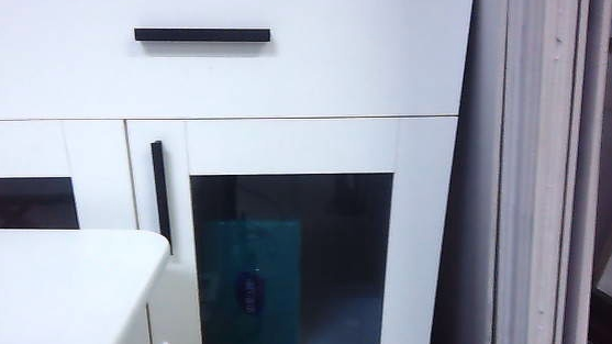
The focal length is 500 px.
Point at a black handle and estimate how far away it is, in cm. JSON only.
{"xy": [143, 34], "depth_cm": 55.4}
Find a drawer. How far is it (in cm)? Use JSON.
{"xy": [33, 31], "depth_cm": 55.8}
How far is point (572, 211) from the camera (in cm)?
51.0
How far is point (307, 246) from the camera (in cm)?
68.2
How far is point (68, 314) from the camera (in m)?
0.411
